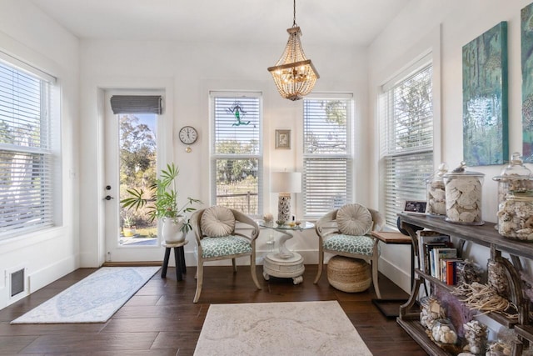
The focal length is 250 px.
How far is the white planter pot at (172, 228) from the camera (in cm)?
293.8
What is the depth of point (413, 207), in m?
2.15
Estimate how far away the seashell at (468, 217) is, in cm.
164.4
